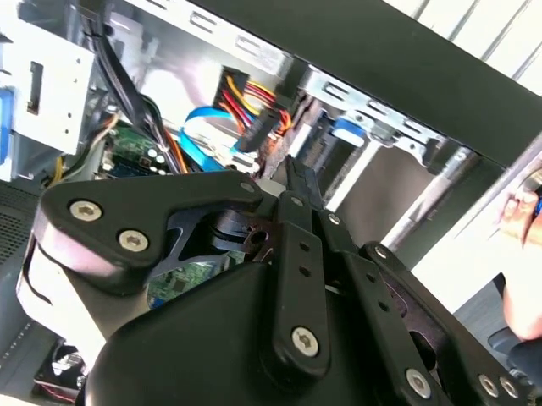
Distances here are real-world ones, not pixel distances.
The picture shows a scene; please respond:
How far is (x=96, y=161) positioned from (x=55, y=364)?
8.55 inches

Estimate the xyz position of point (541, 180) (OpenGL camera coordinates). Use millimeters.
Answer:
(301, 22, -368)

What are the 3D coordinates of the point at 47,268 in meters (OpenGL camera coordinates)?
(-0.049, -0.015, -0.073)

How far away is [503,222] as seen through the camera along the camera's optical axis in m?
0.389

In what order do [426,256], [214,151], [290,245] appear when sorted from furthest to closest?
[214,151]
[426,256]
[290,245]

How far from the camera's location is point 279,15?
14.3 cm

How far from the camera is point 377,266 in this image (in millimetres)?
106

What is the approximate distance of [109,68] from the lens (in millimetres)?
199

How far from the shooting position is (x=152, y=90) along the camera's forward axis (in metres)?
0.332

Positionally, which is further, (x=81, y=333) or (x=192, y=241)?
(x=192, y=241)

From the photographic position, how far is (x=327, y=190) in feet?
0.695

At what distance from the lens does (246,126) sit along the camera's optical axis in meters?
0.188

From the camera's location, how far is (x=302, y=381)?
0.201ft

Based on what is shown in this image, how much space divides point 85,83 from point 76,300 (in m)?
0.141

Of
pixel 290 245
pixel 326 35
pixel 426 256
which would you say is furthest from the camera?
pixel 426 256

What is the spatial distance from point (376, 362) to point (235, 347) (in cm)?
3.1

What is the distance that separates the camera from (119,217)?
7.7 cm

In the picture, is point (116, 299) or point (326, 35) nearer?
point (116, 299)

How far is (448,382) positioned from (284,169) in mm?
101

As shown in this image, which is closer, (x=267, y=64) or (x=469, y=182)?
(x=267, y=64)

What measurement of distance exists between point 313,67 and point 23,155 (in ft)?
0.598

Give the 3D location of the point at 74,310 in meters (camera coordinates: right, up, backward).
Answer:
(-0.040, -0.023, -0.069)

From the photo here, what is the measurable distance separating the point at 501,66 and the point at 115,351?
1.292ft
